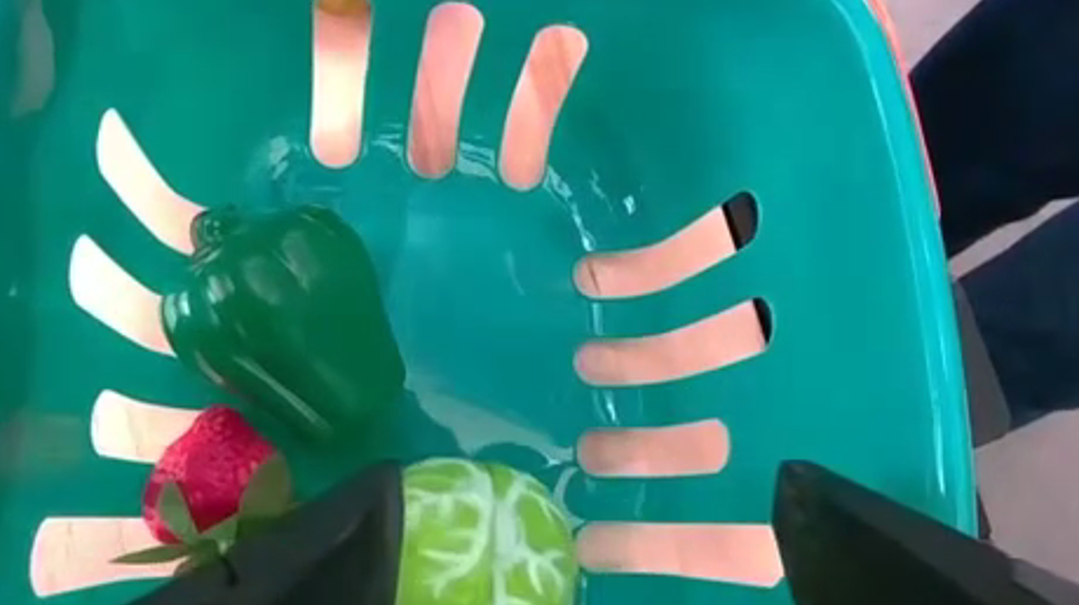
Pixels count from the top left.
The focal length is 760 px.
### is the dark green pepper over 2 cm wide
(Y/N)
Y.

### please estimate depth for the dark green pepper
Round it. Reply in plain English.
17 cm or so.

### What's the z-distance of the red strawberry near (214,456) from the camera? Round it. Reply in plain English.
17 cm.

